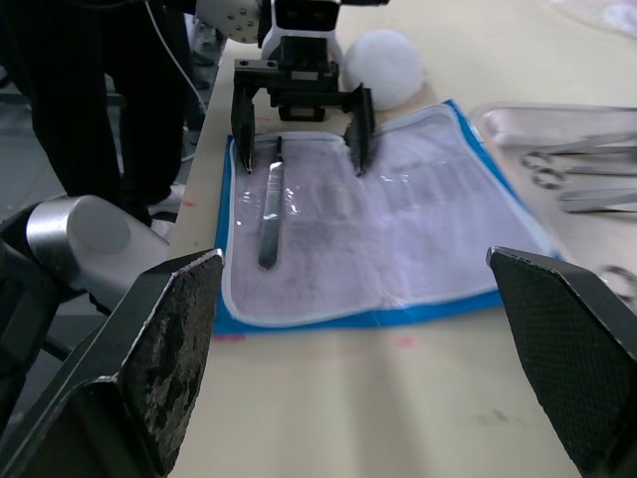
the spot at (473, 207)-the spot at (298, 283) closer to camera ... spot at (298, 283)
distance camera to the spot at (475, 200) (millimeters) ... 248
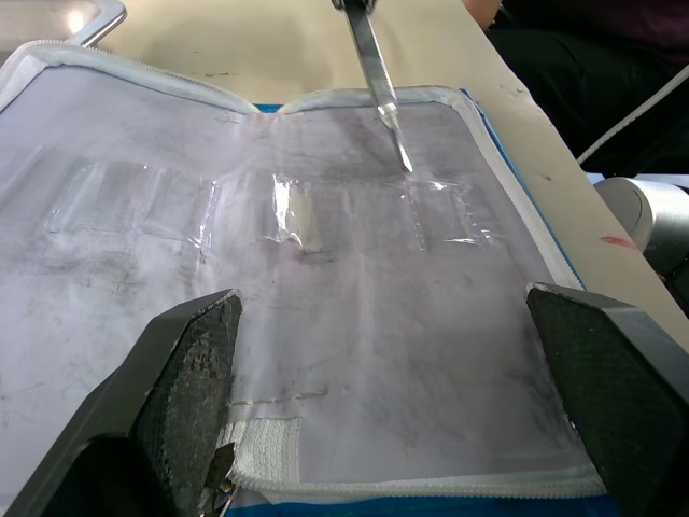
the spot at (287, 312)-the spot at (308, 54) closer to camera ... spot at (287, 312)
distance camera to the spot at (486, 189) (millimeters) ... 135
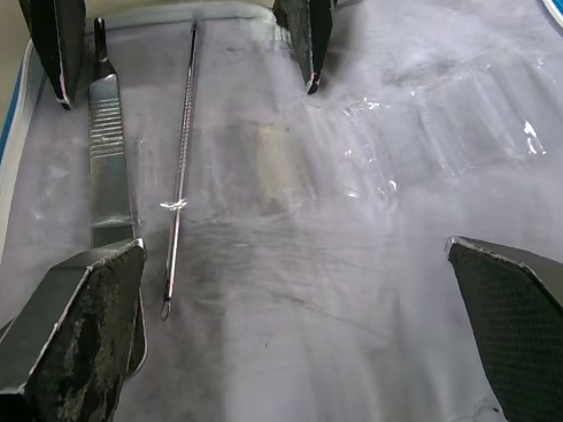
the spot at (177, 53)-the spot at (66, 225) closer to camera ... spot at (66, 225)
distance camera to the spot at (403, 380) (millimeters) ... 95
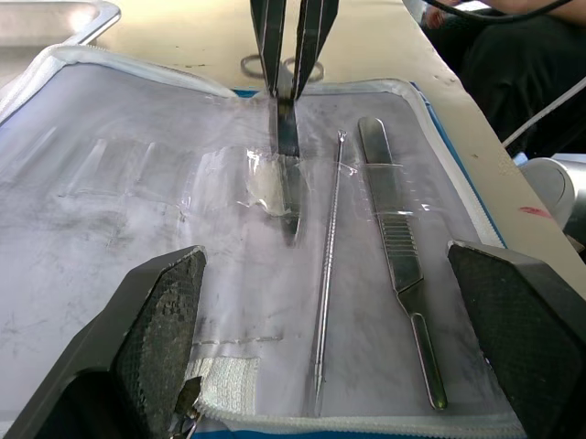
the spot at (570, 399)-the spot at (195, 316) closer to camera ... spot at (570, 399)
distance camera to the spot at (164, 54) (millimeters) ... 230
